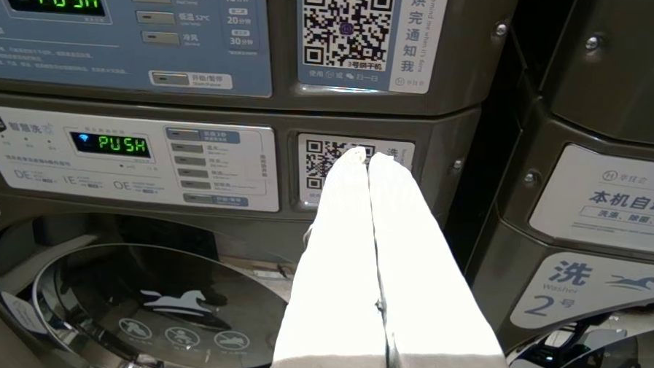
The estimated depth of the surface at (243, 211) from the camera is 47 cm.
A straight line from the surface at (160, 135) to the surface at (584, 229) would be 39 cm long.
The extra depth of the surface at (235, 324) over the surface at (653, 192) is 27 cm.
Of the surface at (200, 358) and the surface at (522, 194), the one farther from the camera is the surface at (200, 358).
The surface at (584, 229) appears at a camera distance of 44 cm.
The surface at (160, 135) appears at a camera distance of 41 cm.
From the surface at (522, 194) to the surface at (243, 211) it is 27 cm.
